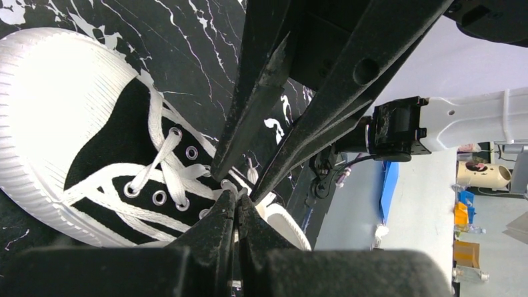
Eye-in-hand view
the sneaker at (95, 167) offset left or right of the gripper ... left: 70 mm
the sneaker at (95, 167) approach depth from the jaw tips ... 8 mm
